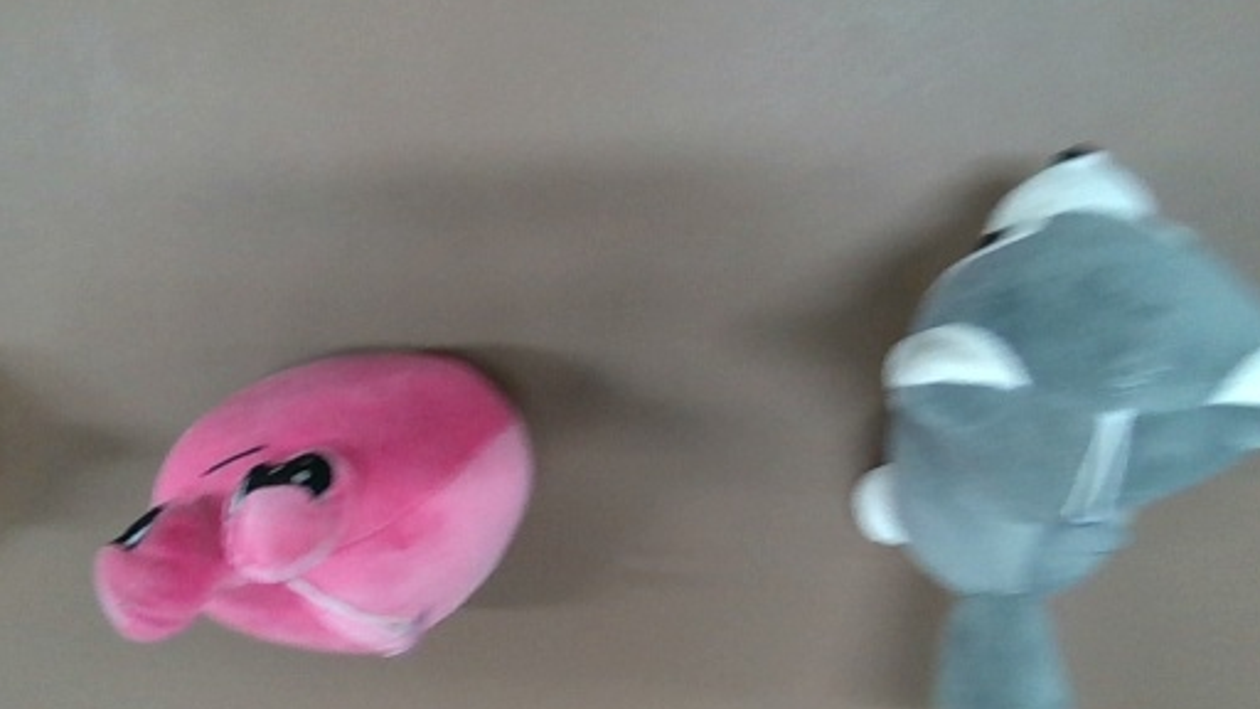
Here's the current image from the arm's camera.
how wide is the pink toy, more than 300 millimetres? No
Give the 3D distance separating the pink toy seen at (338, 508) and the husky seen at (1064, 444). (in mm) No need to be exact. My estimate is 265 millimetres.
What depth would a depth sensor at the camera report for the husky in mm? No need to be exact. 324 millimetres from the camera.
